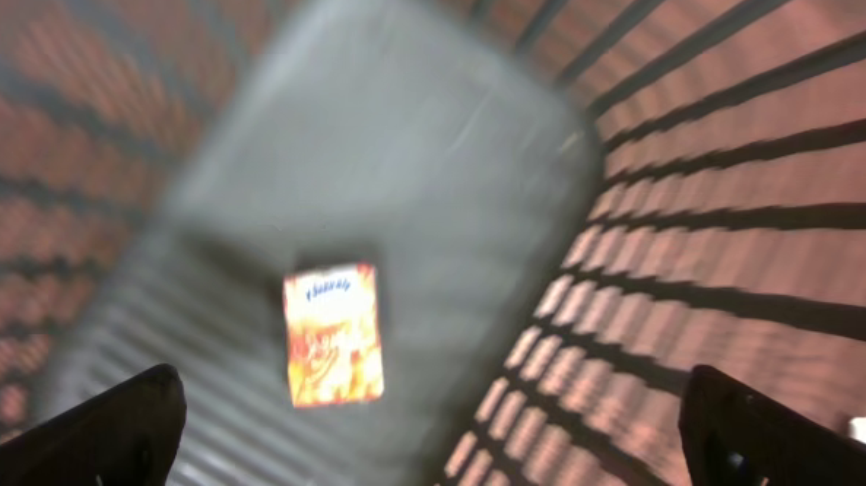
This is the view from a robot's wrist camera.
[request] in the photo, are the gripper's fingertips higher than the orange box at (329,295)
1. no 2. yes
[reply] 1. no
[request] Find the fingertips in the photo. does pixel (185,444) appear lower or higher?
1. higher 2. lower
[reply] 2. lower
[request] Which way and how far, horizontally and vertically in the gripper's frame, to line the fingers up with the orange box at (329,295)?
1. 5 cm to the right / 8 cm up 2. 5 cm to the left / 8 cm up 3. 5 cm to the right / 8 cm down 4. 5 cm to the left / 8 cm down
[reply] 4. 5 cm to the left / 8 cm down
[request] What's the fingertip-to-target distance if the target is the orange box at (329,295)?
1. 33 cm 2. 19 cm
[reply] 2. 19 cm
